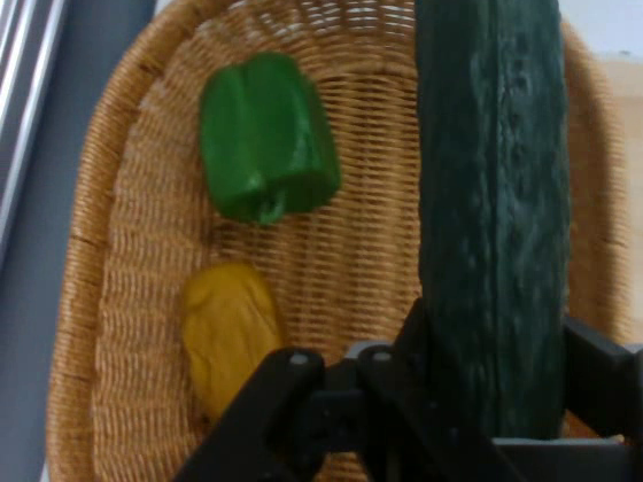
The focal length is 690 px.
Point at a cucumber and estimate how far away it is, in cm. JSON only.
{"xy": [494, 258], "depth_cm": 13.7}
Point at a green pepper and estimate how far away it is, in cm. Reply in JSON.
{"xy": [266, 142], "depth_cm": 34.2}
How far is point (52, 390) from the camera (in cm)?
32.9
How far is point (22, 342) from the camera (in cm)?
61.2
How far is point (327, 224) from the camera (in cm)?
39.4
